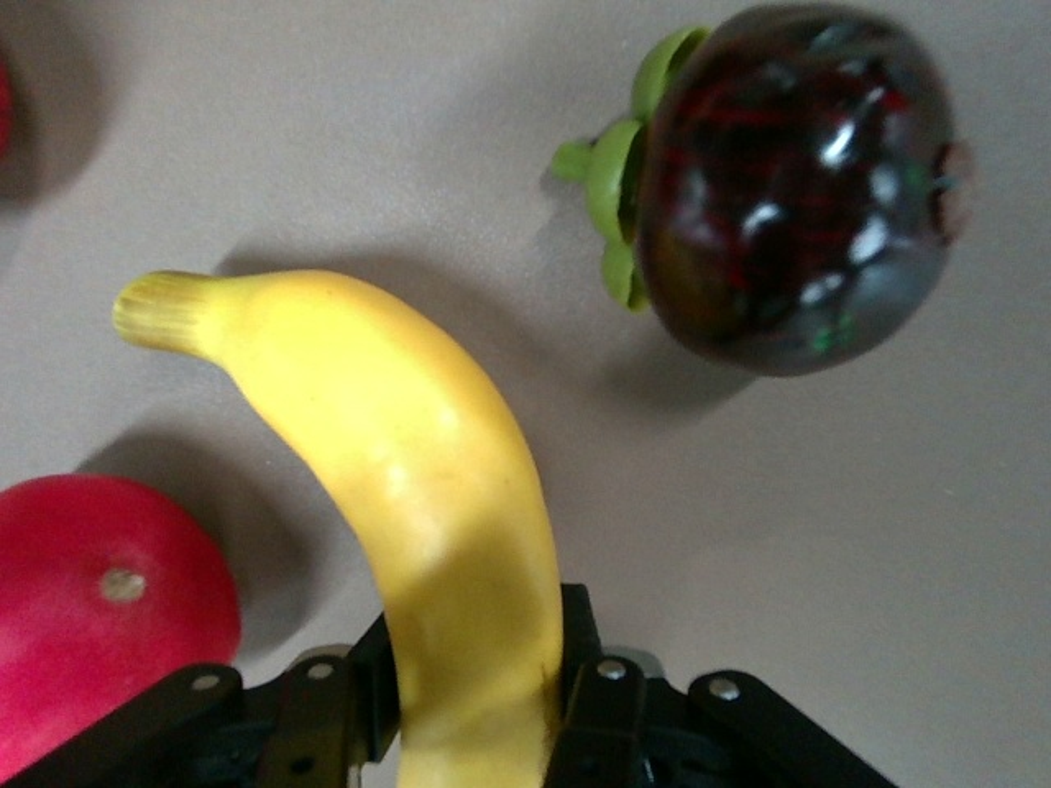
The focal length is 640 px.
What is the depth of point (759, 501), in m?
0.165
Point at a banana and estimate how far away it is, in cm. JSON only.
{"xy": [411, 478], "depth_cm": 11.2}
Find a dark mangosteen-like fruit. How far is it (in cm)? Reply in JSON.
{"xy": [797, 183], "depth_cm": 9.4}
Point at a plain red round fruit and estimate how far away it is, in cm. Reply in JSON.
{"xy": [99, 608], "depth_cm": 12.9}
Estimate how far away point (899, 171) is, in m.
0.094
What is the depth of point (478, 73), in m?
0.142
